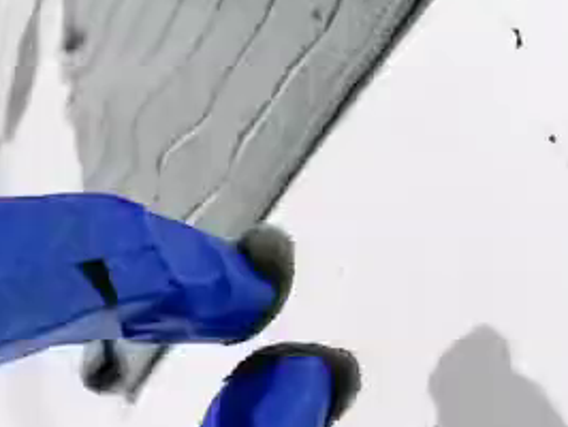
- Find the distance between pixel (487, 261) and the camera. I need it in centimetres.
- 15.0 cm from the camera.
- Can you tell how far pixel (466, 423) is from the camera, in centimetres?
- I'd estimate 14.7 cm.
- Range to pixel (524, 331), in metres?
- 0.139 m.
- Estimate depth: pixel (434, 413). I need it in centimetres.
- Close to 15.5 cm.
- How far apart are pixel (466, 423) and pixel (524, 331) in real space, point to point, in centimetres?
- Estimated: 1.9 cm.
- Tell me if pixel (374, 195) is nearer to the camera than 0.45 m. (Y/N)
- Y.
